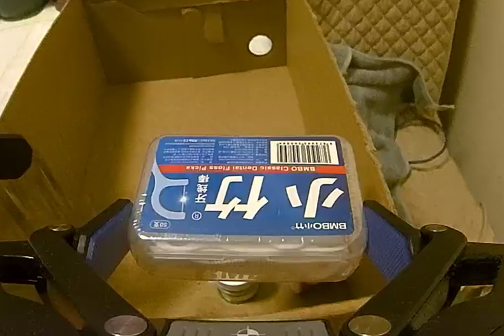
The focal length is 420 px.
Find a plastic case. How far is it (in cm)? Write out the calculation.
Location: (249, 209)
Edge pixels: (134, 209), (362, 209)
Size in the image = 362 - 134 = 228 px
Real size ~ 7.0 cm
Distance = focal length * real size / size in the image = 420 * 7.0 / 228 = 12.9 cm
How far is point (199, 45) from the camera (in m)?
0.43
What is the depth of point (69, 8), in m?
0.36
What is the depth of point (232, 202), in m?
0.12
